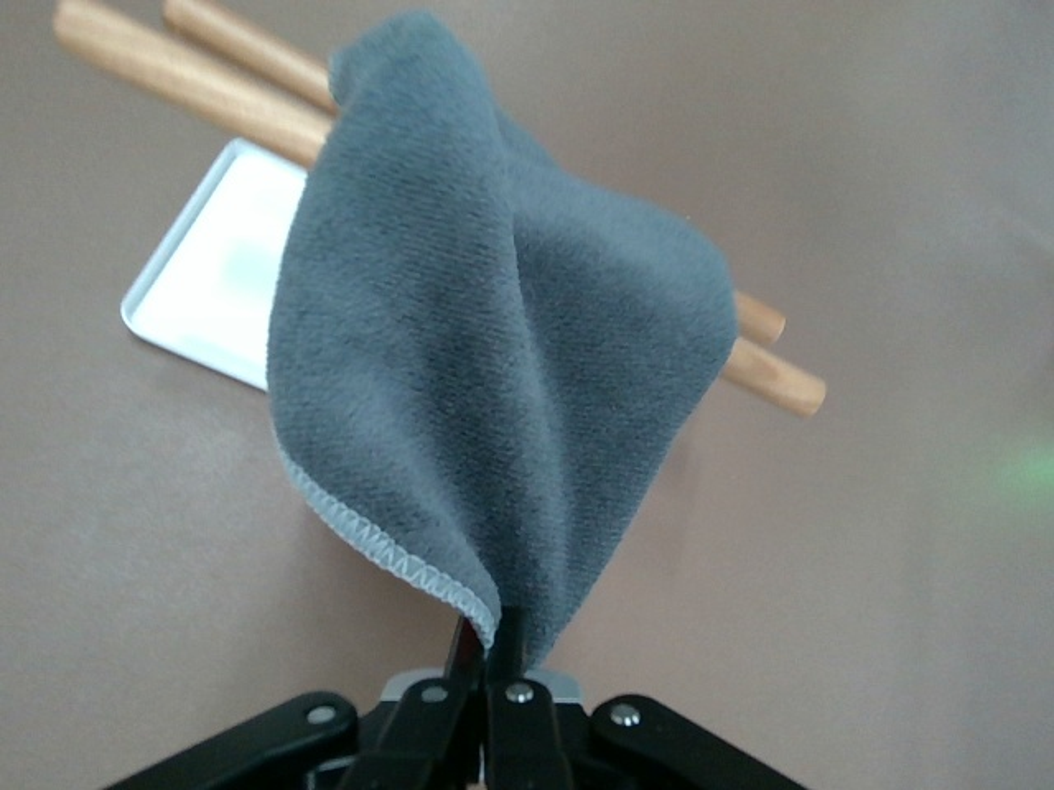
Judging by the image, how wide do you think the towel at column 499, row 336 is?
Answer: 10.1 cm or so.
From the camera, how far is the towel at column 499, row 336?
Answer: Roughly 13.6 cm.
